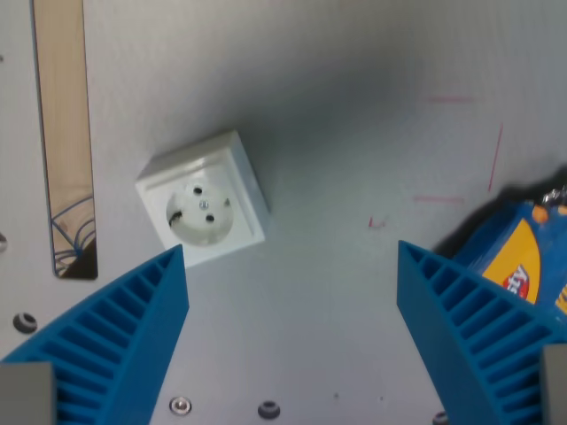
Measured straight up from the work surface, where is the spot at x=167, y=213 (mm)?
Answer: 45 mm
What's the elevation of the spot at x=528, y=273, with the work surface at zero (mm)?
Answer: 30 mm
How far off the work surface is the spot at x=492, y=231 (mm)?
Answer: 24 mm
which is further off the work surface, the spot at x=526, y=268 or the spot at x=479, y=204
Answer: the spot at x=526, y=268
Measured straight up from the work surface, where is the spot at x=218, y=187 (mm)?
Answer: 46 mm
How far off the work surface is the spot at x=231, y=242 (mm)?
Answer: 48 mm
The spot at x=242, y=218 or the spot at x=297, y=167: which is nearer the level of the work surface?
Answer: the spot at x=297, y=167
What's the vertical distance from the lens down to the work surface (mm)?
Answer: 347 mm
